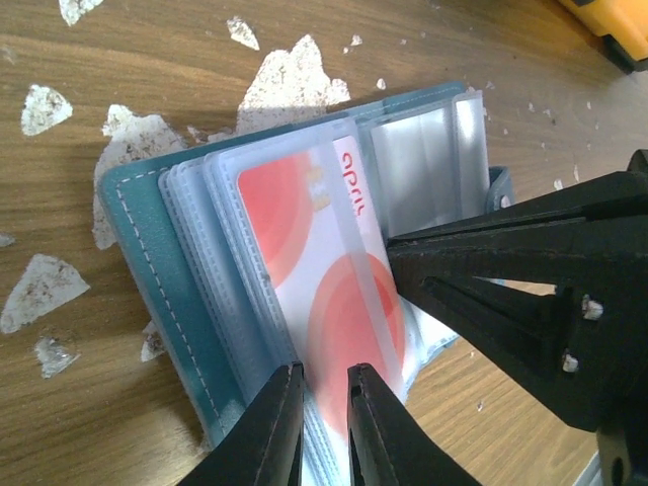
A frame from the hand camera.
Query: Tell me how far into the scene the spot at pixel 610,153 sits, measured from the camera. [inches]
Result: 13.2 in
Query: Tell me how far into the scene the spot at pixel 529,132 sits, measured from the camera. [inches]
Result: 9.2 in
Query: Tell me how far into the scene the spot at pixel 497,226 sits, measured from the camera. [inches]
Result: 5.0 in
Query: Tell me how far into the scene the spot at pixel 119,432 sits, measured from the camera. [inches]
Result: 3.7 in
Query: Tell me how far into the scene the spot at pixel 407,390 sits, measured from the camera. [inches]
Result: 5.6 in
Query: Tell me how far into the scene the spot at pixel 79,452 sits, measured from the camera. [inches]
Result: 3.5 in
